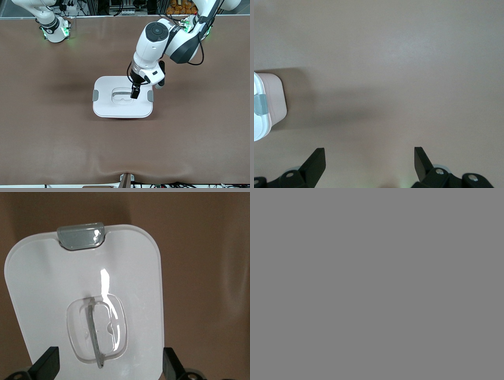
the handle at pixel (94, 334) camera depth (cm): 28.6
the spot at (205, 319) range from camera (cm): 51.2
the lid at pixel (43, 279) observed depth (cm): 26.3
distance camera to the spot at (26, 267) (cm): 25.4
